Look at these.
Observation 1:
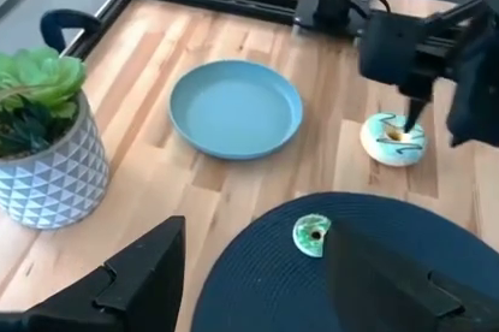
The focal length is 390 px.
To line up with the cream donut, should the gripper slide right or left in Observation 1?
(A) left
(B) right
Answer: B
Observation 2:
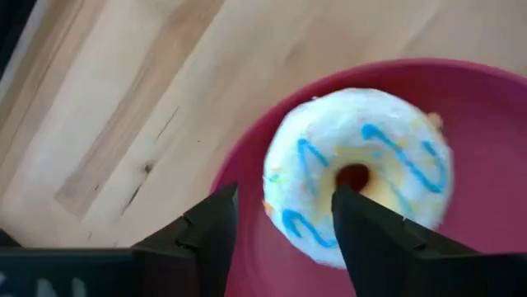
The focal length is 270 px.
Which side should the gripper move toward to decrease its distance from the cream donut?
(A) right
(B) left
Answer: A
